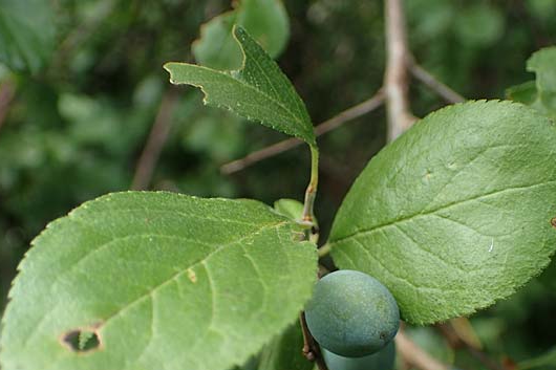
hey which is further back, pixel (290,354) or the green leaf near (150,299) Pixel (290,354) is further.
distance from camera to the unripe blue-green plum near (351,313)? It's roughly 0.126 m from the lens.
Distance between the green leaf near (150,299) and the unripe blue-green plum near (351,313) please Close to 0.026 m.
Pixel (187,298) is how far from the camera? The camera is 0.116 m from pixel (187,298).
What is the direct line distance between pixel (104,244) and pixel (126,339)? Roughly 0.014 m.
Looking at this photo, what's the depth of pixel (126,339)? Roughly 0.112 m.
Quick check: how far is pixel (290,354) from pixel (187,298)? ~0.032 m
